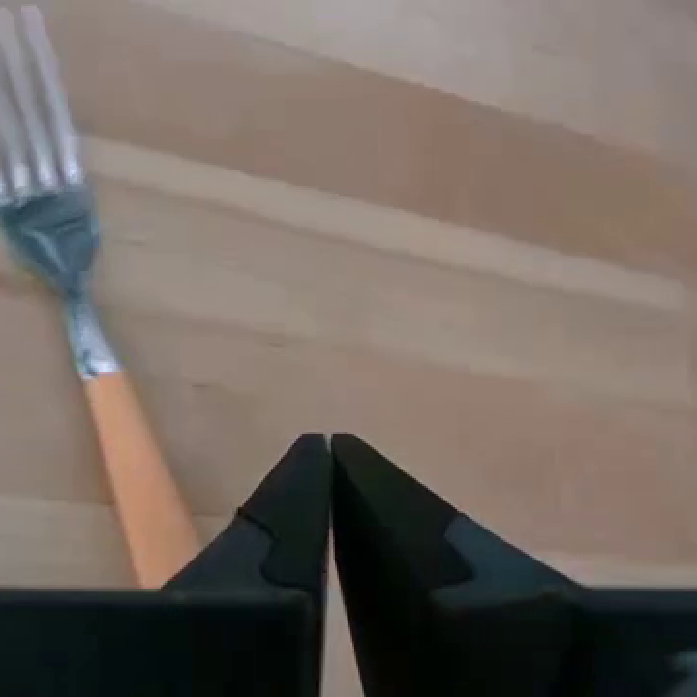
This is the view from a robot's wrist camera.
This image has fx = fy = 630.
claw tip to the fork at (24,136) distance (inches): 4
